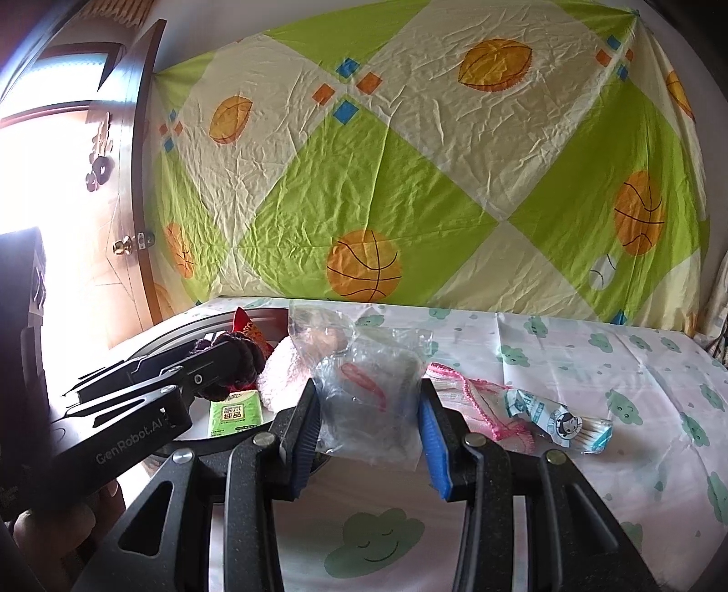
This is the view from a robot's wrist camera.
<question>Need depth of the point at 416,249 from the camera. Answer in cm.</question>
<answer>Roughly 47.2cm.</answer>
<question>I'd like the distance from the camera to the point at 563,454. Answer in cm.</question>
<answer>The point at 563,454 sits about 6.0cm away.</answer>
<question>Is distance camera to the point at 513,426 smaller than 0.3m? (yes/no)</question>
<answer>yes</answer>
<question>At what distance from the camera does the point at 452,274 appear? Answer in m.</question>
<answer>The depth is 0.482m.</answer>
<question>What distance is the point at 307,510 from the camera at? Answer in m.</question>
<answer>Roughly 0.159m from the viewpoint.</answer>
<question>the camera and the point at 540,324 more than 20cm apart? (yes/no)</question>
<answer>yes</answer>
